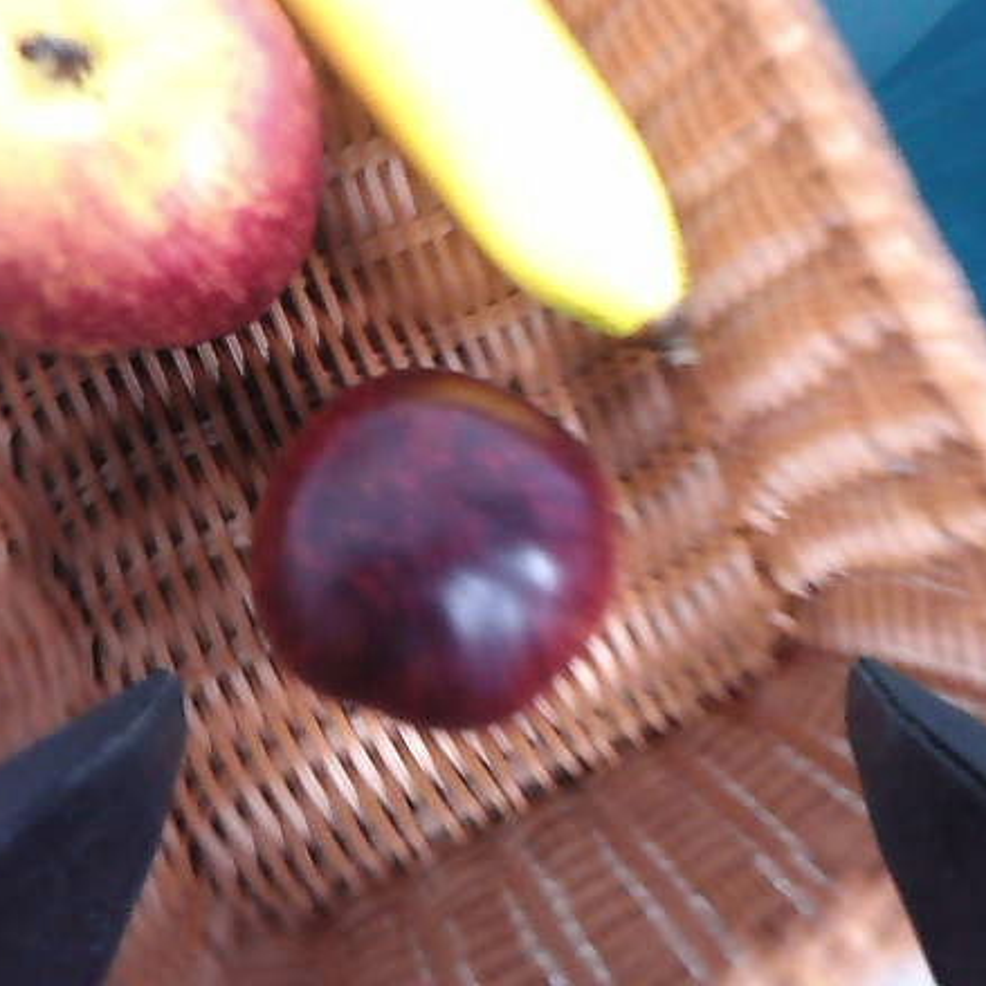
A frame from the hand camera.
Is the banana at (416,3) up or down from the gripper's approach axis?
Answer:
up
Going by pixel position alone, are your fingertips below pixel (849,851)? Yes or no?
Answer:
no
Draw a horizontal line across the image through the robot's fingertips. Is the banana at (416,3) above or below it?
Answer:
above
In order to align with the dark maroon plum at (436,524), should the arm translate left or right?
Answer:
left
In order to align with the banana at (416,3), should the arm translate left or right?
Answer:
left
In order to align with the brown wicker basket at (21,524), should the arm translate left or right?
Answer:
left
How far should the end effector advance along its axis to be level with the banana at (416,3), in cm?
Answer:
approx. 9.4 cm
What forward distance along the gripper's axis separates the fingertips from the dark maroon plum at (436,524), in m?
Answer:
approx. 0.034 m
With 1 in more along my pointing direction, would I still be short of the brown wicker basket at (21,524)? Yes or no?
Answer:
yes
